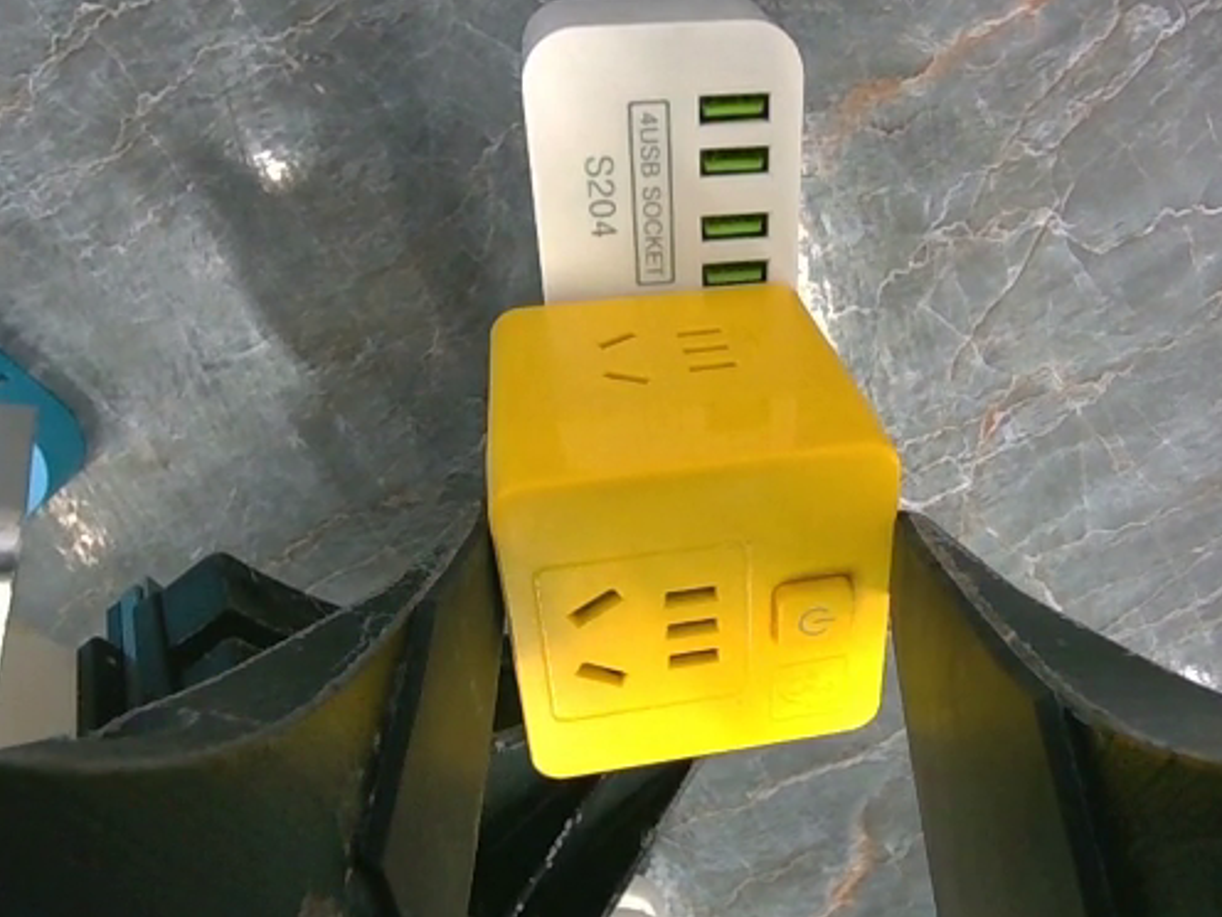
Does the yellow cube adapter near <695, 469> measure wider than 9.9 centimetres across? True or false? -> False
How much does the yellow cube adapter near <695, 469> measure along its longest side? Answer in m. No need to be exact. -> 0.08 metres
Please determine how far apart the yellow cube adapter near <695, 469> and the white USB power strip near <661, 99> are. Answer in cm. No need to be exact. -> 7 centimetres
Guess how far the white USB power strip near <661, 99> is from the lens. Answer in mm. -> 172 millimetres
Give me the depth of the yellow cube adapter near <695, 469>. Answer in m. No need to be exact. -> 0.14 metres
